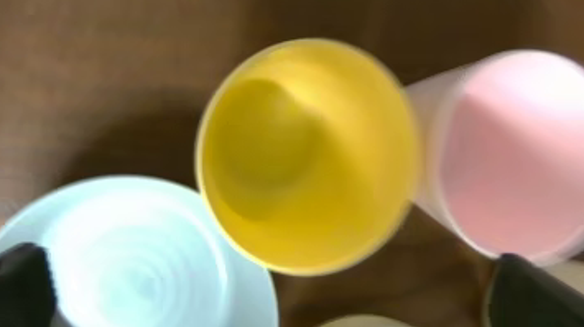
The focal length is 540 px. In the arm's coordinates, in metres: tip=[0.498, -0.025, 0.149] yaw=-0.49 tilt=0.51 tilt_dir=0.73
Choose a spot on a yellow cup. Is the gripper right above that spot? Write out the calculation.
Yellow cup: at (306, 150)
Going straight down, the gripper lands at: (217, 216)
Gap right in the picture ≈ 0.050 m
Gap up in the picture ≈ 0.019 m
Picture right, in the arm's axes = (cos(yaw), sin(yaw)) = (cos(-0.49), sin(-0.49)) = (0.882, -0.471)
Picture up, in the arm's axes = (-sin(yaw), cos(yaw)) = (0.471, 0.882)
Move = gap right × picture right + gap up × picture up = 0.050 × (0.882, -0.471) + 0.019 × (0.471, 0.882) = (0.053, -0.007) m
Target = tip + move = (0.498, -0.025) + (0.053, -0.007) = (0.551, -0.032) m
Distance to move = √(0.053² + (-0.007)²) = 0.053 m
Lined up (within 0.02 m)? 0.053 ≥ 0.02, so no
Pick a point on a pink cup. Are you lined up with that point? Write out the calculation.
Pink cup: at (519, 110)
Going straight down, the gripper lands at: (217, 216)
Gap right in the picture ≈ 0.119 m
Gap up in the picture ≈ 0.036 m
Picture right, in the arm's axes = (cos(yaw), sin(yaw)) = (cos(-0.49), sin(-0.49)) = (0.882, -0.471)
Picture up, in the arm's axes = (-sin(yaw), cos(yaw)) = (0.471, 0.882)
Move = gap right × picture right + gap up × picture up = 0.119 × (0.882, -0.471) + 0.036 × (0.471, 0.882) = (0.122, -0.024) m
Target = tip + move = (0.498, -0.025) + (0.122, -0.024) = (0.620, -0.049) m
Distance to move = √(0.122² + (-0.024)²) = 0.124 m
Lined up (within 0.02 m)? 0.124 ≥ 0.02, so no
